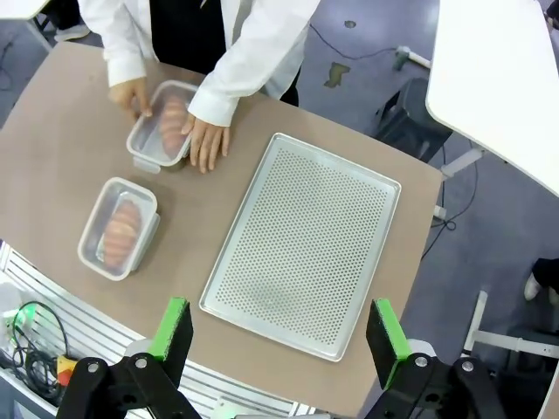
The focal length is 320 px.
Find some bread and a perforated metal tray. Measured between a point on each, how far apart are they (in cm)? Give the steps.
Bread: at (123, 229), depth ≈ 59.5 cm
Perforated metal tray: at (292, 275), depth ≈ 62.9 cm
Offset across the image ≈ 35.7 cm
Depth offset = 62.9 − 59.5 = 3.4 cm
Total distance = √(offset across the image² + depth offset²) = √(35.7² + 3.4²) = 35.9 cm
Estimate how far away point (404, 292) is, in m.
0.634
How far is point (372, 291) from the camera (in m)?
0.630
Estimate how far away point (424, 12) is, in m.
1.904
